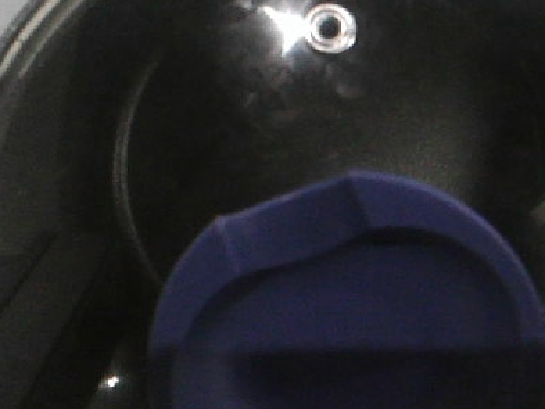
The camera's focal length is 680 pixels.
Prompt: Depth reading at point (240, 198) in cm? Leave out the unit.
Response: 23.6

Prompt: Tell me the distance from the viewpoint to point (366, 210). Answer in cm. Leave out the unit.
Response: 10.0

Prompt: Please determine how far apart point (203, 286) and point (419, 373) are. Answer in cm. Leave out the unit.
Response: 3.6

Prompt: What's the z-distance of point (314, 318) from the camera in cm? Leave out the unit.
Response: 10.7

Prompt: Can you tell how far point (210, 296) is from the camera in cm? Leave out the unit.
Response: 10.3

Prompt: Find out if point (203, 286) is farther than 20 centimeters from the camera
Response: no

